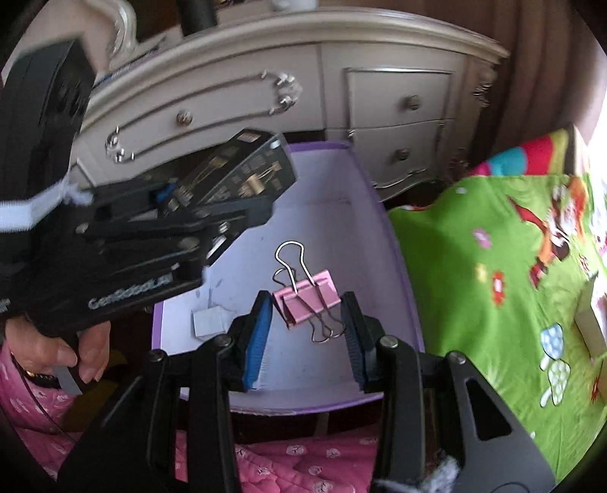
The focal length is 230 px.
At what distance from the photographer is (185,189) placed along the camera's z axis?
0.398ft

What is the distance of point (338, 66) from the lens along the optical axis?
26.8cm

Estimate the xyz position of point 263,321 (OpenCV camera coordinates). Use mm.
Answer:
(-19, 37, 97)

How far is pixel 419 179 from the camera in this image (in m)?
0.477

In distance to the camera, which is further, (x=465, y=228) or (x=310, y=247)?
(x=310, y=247)

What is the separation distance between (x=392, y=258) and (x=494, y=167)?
0.175 m

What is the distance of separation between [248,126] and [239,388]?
0.375 metres

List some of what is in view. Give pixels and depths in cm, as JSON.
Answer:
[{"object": "pink binder clip", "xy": [307, 296], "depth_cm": 11.4}, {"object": "purple box", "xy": [402, 266], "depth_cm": 19.5}]

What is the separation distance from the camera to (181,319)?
238mm

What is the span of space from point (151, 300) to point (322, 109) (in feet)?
1.162

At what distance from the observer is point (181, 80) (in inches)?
10.02

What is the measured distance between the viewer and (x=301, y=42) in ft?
0.757

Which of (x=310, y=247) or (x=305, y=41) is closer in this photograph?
(x=305, y=41)

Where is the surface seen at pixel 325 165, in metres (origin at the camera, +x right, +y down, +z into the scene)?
(0.028, -0.108, 0.342)

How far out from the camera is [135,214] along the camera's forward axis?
4.70 inches

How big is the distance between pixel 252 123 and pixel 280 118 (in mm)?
47

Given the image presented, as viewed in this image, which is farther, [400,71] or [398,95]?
[398,95]

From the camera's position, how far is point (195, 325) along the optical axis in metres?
0.253
